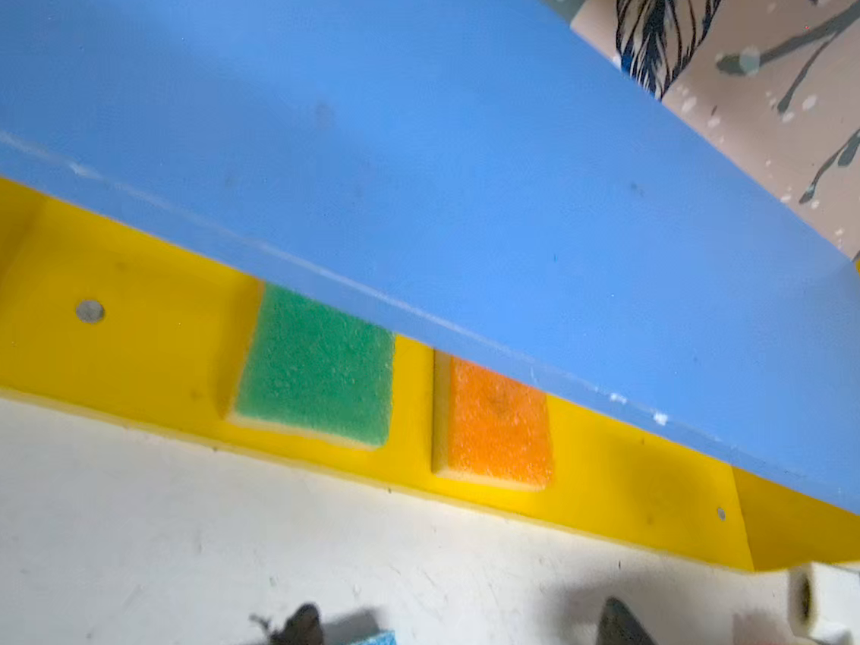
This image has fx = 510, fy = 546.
As viewed by the camera, the green sponge at [317, 368] sits, relative to the gripper fingers, on the left.
the location of the orange sponge at [489, 431] relative to the green sponge at [317, 368], in camera left/right, up/down, forward/back: 3.2 inches right, 1.4 inches down and 1.6 inches forward
